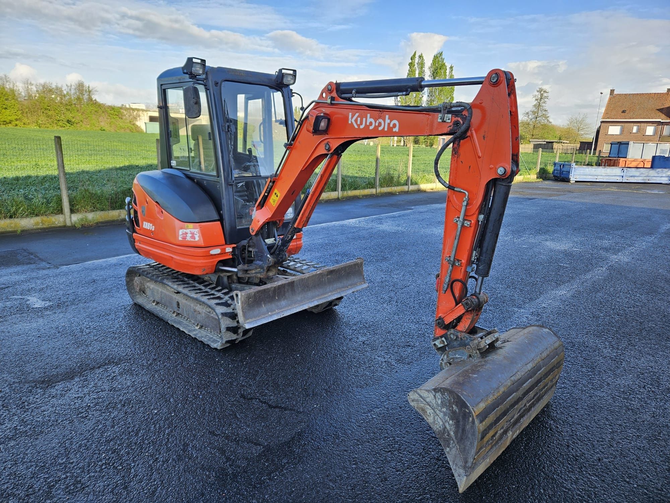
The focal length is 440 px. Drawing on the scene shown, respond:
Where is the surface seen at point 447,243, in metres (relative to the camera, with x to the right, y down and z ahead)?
(0.86, -0.06, 3.32)

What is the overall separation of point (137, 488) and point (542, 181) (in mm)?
27545

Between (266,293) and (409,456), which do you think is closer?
(409,456)

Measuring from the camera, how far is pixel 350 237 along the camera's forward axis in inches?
364

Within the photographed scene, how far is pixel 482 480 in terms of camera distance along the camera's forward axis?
9.20 ft

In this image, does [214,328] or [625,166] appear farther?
[625,166]

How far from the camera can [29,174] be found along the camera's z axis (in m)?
14.2

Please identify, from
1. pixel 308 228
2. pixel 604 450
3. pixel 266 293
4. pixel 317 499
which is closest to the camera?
pixel 317 499

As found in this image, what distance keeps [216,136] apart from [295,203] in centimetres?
127

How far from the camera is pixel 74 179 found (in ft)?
42.6

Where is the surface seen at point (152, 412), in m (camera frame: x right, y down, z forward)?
(-1.42, 1.26, 3.40)

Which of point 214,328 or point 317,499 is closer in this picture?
point 317,499

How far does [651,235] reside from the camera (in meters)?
10.5

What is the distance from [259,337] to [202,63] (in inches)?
111

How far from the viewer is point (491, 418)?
275 cm

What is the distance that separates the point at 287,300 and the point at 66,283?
374cm

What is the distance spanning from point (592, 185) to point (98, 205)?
2346 centimetres

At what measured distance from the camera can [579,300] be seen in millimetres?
6004

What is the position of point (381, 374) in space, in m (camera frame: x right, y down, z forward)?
(0.43, 1.13, 4.02)

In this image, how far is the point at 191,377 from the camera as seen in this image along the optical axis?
12.8 feet

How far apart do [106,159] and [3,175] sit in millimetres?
9191

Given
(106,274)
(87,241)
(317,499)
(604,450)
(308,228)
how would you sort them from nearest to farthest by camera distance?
(317,499), (604,450), (106,274), (87,241), (308,228)

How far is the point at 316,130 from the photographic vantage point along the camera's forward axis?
390cm
